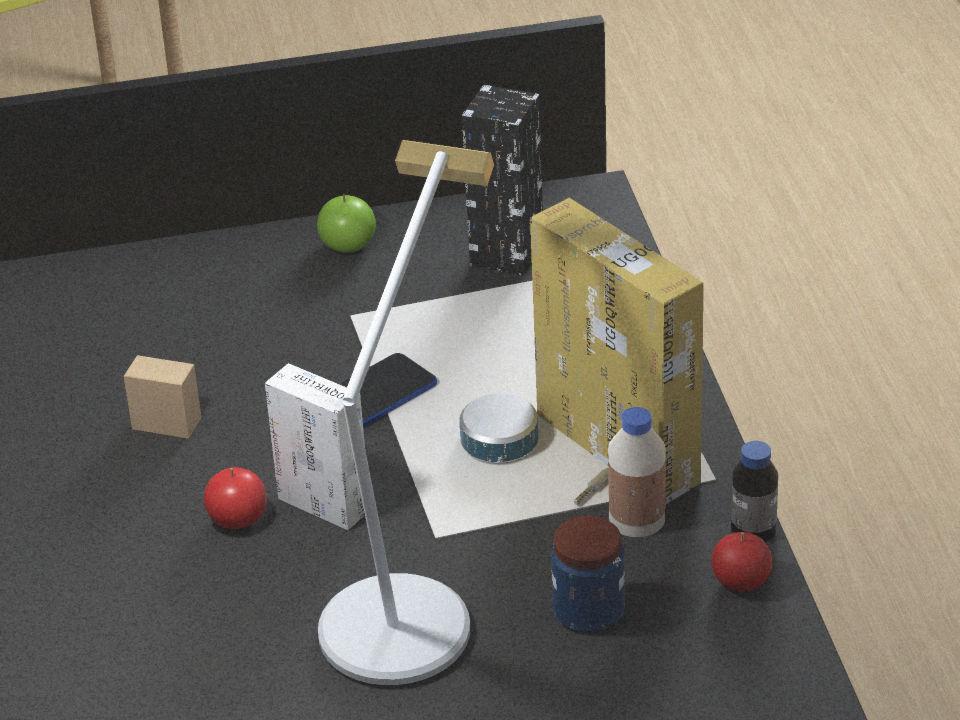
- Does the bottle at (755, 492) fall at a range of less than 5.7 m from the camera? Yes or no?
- yes
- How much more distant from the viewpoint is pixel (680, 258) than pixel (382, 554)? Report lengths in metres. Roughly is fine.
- approx. 1.8 m
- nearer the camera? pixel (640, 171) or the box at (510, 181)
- the box at (510, 181)
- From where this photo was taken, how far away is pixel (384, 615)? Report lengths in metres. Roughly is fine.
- approx. 2.6 m
